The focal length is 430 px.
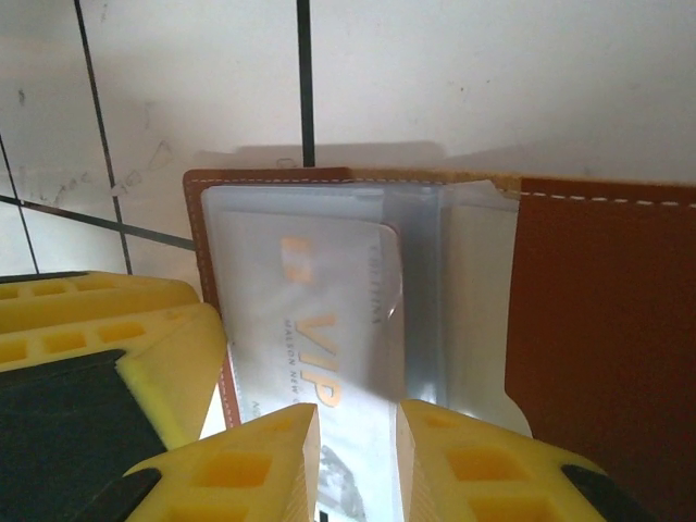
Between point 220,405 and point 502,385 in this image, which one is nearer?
point 502,385

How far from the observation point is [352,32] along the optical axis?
0.308 ft

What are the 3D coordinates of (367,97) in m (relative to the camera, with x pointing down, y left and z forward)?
(-0.038, -0.004, 0.097)

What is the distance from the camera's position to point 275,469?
0.06 m

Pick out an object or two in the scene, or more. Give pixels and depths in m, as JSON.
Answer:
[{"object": "pale VIP card", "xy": [326, 317], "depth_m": 0.105}]

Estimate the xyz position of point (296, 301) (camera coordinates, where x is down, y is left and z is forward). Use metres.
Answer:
(0.009, 0.013, 0.110)

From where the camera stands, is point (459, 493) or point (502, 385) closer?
point (459, 493)

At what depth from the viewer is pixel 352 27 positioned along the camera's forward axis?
0.09m

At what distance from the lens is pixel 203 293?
14.7 centimetres

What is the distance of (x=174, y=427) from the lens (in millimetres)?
102

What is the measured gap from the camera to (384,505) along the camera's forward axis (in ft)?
0.37

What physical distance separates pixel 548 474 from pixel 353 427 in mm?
58

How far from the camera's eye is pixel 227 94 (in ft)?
0.39

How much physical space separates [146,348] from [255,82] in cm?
7.3

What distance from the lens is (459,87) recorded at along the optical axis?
0.279 ft

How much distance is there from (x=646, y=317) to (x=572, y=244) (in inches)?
0.68

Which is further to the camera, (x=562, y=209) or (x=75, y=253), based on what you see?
(x=75, y=253)

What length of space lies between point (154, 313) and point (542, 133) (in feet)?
0.34
